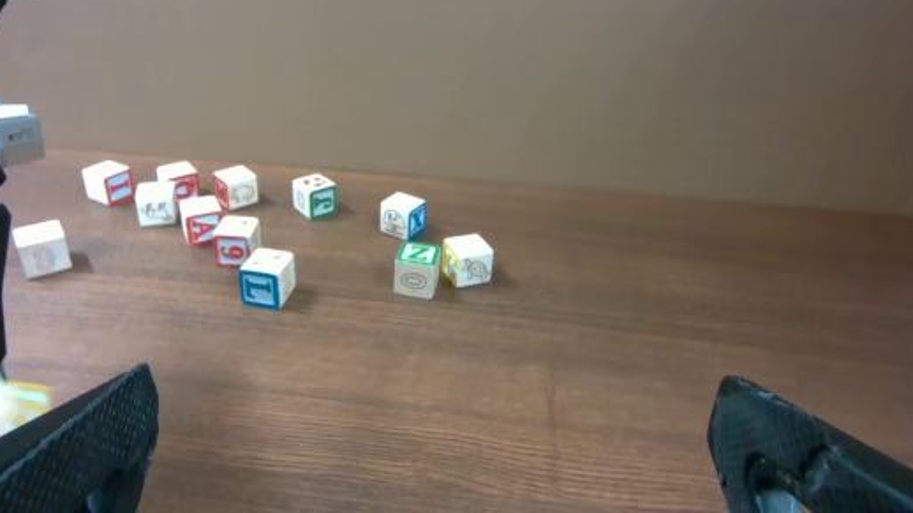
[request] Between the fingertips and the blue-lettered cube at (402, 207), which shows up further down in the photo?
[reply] The fingertips are further down in the photo.
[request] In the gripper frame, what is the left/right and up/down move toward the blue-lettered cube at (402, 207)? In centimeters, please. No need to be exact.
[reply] The sideways and vertical offset from the gripper's axis to the blue-lettered cube at (402, 207) is 3 centimeters to the left and 15 centimeters down.
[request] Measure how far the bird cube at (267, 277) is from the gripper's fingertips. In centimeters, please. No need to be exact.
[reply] The fingertips are 33 centimeters from the bird cube at (267, 277).
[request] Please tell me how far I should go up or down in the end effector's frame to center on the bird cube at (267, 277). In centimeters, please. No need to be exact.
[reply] For the arm to point straight at the bird cube at (267, 277), its up/down shift in the gripper's own frame is 15 centimeters down.
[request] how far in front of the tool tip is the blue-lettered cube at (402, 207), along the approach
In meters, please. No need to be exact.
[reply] The blue-lettered cube at (402, 207) is 0.39 meters ahead.
